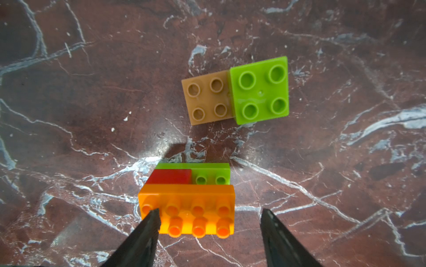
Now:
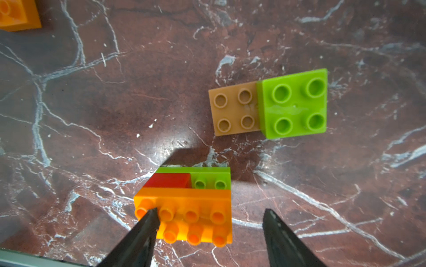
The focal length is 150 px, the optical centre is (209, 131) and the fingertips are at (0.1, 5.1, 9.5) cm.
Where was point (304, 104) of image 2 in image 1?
[268, 89]
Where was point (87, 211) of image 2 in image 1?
[63, 212]
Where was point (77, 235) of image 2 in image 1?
[54, 238]
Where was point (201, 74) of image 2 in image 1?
[174, 65]
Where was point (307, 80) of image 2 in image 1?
[269, 67]
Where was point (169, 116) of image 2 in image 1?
[144, 108]
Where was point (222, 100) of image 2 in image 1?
[195, 89]
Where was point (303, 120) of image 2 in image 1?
[268, 104]
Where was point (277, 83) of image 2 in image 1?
[243, 70]
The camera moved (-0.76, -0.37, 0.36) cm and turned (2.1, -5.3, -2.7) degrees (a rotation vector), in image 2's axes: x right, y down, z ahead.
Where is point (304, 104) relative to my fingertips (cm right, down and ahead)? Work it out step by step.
In image 1: (268, 89)
Lens distortion: small
Corrected for the turn = (268, 89) rotated by (-2.1, 5.3, 2.7) degrees = (286, 96)
Parallax in x = 286 - 304 = -18 px
Pixels from centre = 286 - 209 = 77 px
Depth = (focal length × move right - pixels from centre × move ahead) / parallax = (150 × (-0.76) - 77 × 0.36) / (-18) = (-114 - 27.72) / (-18) = -141.72 / (-18) = 7.9 cm
Right of the camera = (x - centre x) × depth / focal length = (304 - 209) × 7.9 / 150 = 5.0 cm
Down from the camera = (y - centre y) × depth / focal length = (104 - 131) × 7.9 / 150 = -1.4 cm
From the fingertips = (right, down, depth) - fingertips = (5.0, -1.4, 7.9) - (0.1, 5.1, 9.5) = (4.9, -6.5, -1.6) cm
Would closing now pinch that exact spot? no
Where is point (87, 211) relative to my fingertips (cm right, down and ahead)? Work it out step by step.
In image 1: (63, 212)
Lens distortion: small
Corrected for the turn = (63, 212) rotated by (-2.1, 5.3, 2.7) degrees = (82, 206)
Parallax in x = 82 - 87 = -5 px, too small to triangulate
Depth by eye ≈ 16.0 cm
Right of the camera ≈ -13.1 cm
Down from the camera ≈ 8.0 cm
From the fingertips = (right, down, depth) - fingertips = (-13.1, 8.0, 16.0) - (0.1, 5.1, 9.5) = (-13.2, 2.9, 6.5) cm
Would closing now pinch that exact spot? no
